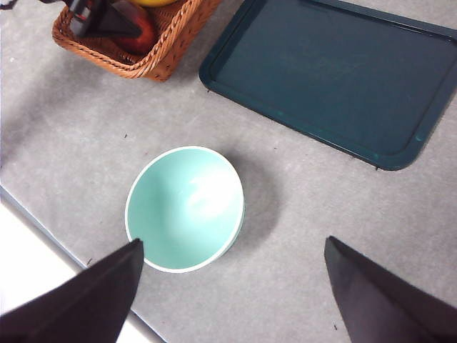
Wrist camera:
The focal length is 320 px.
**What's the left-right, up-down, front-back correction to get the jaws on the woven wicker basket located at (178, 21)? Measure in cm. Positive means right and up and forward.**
[-6.4, 9.8, 30.4]

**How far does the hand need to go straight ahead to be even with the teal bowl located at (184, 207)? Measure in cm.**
21.8

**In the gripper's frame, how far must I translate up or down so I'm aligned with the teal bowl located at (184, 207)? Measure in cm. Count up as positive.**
-9.8

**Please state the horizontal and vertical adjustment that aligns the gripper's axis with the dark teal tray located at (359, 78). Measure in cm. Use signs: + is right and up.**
[13.4, 3.9]

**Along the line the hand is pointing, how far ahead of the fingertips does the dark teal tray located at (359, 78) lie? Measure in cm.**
25.4

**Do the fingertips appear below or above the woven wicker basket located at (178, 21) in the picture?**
below

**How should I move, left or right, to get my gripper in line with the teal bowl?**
left

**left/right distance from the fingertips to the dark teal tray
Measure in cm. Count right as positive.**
13.4

